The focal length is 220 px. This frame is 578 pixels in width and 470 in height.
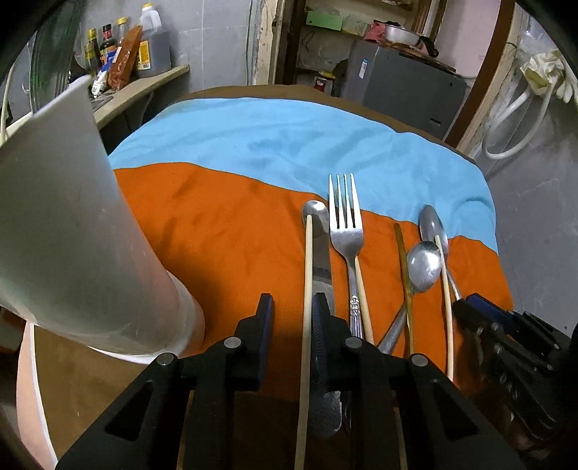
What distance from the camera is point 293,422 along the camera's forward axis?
92 millimetres

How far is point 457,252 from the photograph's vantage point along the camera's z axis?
17.6cm

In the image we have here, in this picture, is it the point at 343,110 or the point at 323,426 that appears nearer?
the point at 323,426

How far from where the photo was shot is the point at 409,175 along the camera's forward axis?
210 millimetres

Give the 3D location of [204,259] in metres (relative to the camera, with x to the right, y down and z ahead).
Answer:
(-0.056, 0.010, 0.138)

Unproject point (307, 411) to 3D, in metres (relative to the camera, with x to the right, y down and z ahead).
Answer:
(0.009, 0.090, 0.094)

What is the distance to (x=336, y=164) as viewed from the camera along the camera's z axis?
206 mm

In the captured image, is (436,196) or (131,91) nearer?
(436,196)

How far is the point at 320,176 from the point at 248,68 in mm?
530

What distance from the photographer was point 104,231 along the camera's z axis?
37mm

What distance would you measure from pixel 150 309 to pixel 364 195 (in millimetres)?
186

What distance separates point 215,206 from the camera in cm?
15.8

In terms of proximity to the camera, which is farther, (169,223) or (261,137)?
(261,137)

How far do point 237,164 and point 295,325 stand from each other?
0.140 m

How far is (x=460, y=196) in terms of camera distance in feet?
0.689

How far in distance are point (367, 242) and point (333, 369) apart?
115 mm

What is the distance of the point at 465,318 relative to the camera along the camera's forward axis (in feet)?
0.419

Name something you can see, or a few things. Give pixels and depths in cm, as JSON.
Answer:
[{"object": "fork", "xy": [353, 276], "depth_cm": 14.5}, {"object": "chopstick", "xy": [307, 289], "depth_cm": 13.2}]
